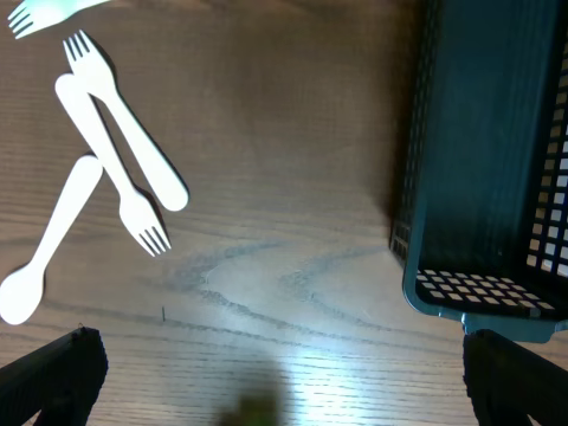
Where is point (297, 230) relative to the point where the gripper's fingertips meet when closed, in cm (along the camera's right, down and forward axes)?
(1.3, -2.0, 22.0)

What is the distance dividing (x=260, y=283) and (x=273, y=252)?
0.028m

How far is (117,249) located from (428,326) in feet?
0.880

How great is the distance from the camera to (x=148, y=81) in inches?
11.93

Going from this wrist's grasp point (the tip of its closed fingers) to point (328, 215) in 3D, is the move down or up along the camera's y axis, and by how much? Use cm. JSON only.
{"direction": "up", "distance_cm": 3.1}

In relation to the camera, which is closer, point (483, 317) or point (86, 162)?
point (483, 317)

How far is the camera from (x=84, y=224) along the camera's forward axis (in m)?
0.314

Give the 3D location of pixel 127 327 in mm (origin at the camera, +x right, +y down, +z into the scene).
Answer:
(-133, 97, 323)

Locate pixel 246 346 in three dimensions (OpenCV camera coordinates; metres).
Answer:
(-0.032, 0.113, 0.325)

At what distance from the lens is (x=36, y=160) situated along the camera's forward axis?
30.8cm

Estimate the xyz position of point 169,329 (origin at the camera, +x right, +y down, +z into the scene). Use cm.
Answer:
(-9.7, 9.9, 32.3)

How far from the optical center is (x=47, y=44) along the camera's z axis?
0.982 ft

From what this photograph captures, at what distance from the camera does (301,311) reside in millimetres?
322

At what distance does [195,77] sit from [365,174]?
0.155 m

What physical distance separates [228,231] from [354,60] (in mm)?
169

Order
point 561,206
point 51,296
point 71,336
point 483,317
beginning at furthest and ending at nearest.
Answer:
point 51,296
point 561,206
point 483,317
point 71,336

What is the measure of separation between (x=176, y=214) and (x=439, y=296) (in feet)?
0.677

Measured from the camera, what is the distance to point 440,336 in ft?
1.066

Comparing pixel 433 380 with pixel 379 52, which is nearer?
pixel 379 52

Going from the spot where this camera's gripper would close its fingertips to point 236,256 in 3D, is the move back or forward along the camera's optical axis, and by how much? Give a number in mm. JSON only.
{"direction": "forward", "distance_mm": 222}

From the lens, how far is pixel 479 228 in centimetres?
31.3

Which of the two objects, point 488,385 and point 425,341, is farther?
point 425,341

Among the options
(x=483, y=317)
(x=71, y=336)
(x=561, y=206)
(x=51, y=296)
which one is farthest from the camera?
(x=51, y=296)

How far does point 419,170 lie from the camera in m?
0.231

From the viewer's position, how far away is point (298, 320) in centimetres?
32.3

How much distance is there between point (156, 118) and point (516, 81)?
28.6 centimetres

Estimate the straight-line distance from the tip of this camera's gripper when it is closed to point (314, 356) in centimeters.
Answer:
24.9
